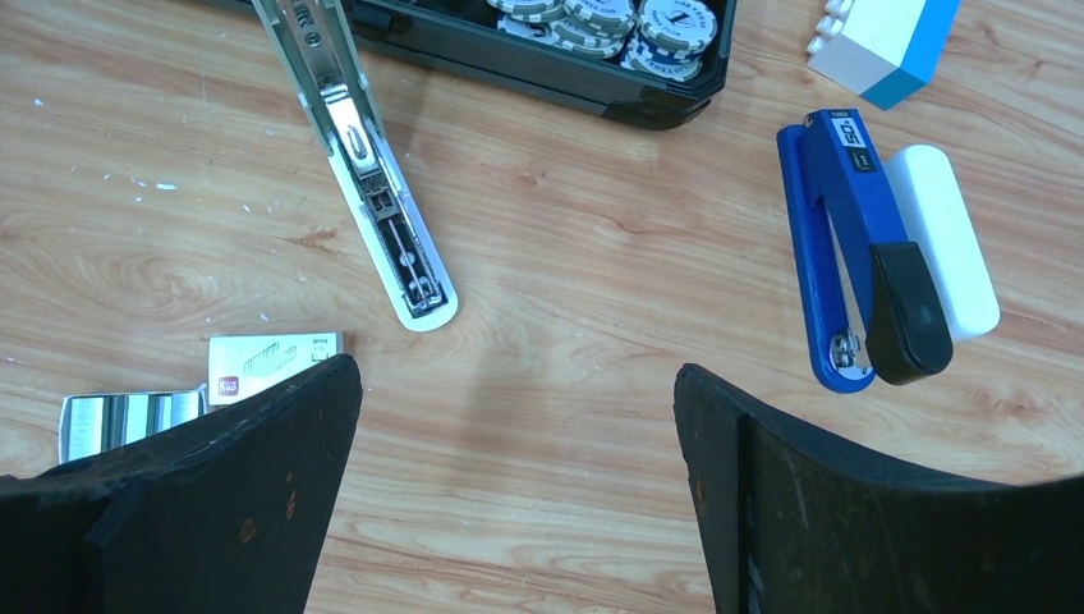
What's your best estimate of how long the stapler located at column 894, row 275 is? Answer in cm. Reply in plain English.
The span of the stapler located at column 894, row 275 along its longest direction is 12 cm.

